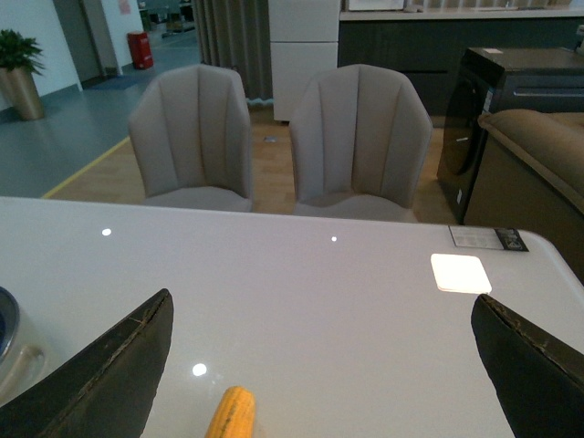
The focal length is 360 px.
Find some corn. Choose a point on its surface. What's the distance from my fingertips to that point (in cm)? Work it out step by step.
Where the fingertips would meet: at (320, 305), depth ≈ 10.0 cm
Corn: at (232, 422), depth ≈ 36.3 cm
Forward = object depth − fingertip depth = 36.3 − 10.0 = 26.3 cm
Right of the fingertips ≈ -6.8 cm
Down from the fingertips ≈ 17.7 cm
Straight-line distance = √(forward² + right² + down²) = √(26.3² + (-6.8)² + 17.7²) = 32.4 cm
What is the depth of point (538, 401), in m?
0.077
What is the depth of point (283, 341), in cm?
52.6
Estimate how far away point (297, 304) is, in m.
0.592
